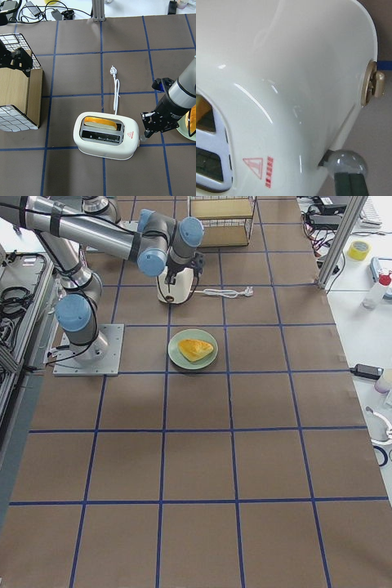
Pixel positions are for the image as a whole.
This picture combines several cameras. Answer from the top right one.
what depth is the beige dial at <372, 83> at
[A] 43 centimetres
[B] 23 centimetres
B
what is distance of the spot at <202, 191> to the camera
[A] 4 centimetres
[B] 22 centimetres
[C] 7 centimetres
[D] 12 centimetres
B
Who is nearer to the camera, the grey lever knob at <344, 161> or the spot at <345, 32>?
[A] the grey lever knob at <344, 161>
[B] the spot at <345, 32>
A
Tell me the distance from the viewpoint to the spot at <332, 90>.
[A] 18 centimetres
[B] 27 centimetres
A
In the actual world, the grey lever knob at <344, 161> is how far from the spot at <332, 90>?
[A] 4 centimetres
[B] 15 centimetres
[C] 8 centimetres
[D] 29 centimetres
A
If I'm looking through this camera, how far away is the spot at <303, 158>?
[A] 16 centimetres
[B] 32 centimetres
A
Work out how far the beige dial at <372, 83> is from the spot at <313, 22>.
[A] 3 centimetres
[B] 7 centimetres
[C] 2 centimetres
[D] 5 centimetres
B
